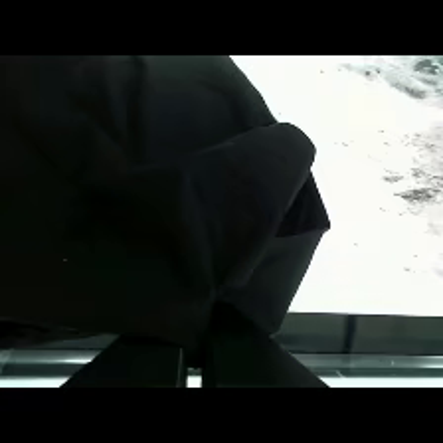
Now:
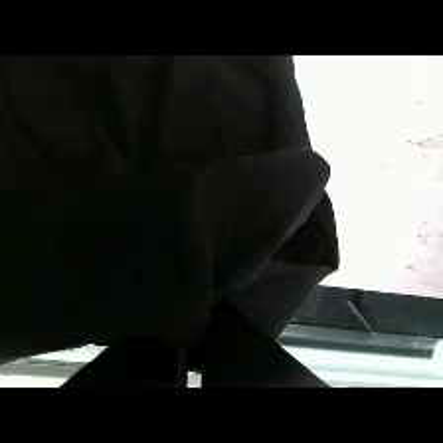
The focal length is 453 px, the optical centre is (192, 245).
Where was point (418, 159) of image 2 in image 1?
[359, 188]
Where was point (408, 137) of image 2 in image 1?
[347, 170]
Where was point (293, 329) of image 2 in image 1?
hidden
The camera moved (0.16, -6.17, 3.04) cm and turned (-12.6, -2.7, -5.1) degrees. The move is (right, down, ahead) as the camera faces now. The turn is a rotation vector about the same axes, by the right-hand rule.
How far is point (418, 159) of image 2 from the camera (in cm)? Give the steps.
Same point in image 1: (359, 188)
Lens distortion: small
Corrected for the turn = (359, 188) rotated by (12.6, 2.7, 5.1) degrees = (402, 98)
Shift in y = 98 - 159 = -61 px
Pixels from centre = 98 - 245 = -147 px
Depth = (focal length * move down - pixels from centre * move ahead) / shift = (453 * (-6.17) - (-147) * 3.04) / (-61) = (-2795.01 - (-446.88)) / (-61) = -2348.13 / (-61) = 38.5 cm
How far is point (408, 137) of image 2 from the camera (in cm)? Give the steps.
Same point in image 1: (347, 170)
Lens distortion: small
Corrected for the turn = (347, 170) rotated by (12.6, 2.7, 5.1) degrees = (393, 76)
Shift in y = 76 - 137 = -61 px
Pixels from centre = 76 - 245 = -169 px
Depth = (focal length * move down - pixels from centre * move ahead) / shift = (453 * (-6.17) - (-169) * 3.04) / (-61) = (-2795.01 - (-513.76)) / (-61) = -2281.25 / (-61) = 37.4 cm
